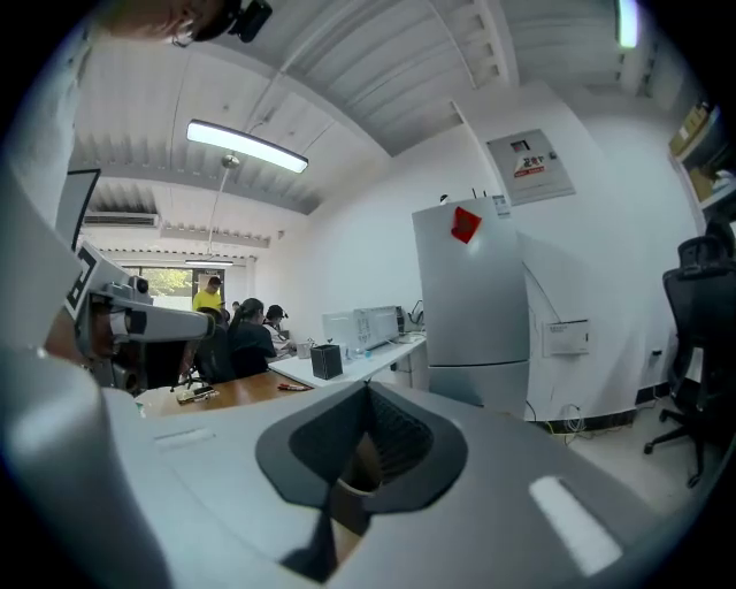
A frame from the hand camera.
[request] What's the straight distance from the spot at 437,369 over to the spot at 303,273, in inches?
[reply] 100.9 in.
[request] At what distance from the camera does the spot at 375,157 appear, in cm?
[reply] 187.5 cm.
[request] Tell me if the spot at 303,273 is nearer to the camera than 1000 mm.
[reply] No.
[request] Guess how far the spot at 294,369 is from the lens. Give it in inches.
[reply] 29.1 in.
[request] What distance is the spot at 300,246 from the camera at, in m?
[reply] 2.867 m.
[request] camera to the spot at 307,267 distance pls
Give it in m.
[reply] 2.701 m.
